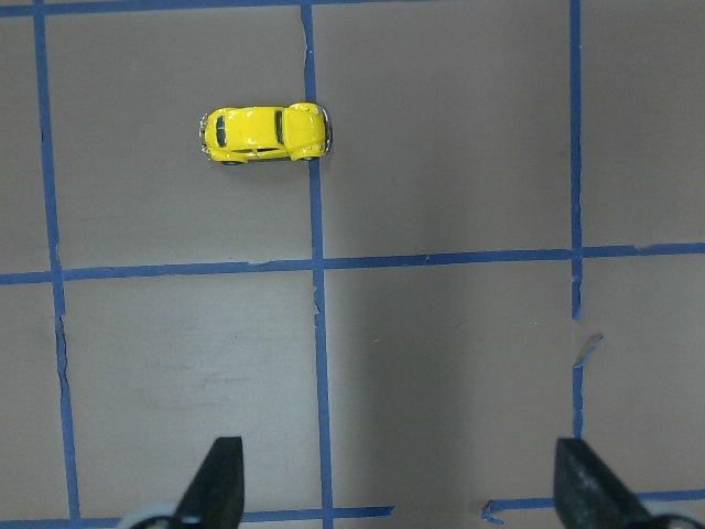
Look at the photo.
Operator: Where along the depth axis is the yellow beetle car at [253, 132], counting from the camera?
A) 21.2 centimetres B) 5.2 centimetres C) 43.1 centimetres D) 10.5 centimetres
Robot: C
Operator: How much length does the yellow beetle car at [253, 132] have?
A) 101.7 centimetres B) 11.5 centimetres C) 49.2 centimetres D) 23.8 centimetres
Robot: B
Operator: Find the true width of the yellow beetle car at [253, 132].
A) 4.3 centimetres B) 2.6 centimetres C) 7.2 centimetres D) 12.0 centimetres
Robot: A
